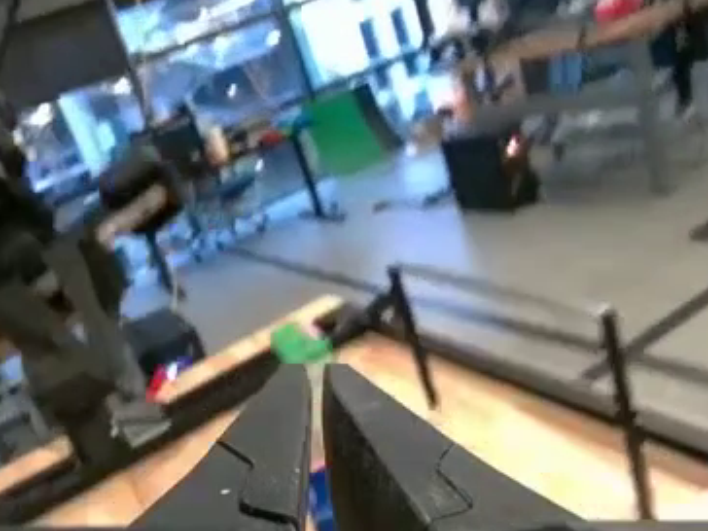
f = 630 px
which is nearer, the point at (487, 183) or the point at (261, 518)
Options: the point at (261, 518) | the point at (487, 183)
the point at (261, 518)
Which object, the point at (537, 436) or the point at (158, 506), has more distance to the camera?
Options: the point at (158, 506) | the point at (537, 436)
the point at (537, 436)
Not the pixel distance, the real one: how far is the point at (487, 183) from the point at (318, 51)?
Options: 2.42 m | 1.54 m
1.54 m
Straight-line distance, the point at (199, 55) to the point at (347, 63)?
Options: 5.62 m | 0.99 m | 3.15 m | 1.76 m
0.99 m
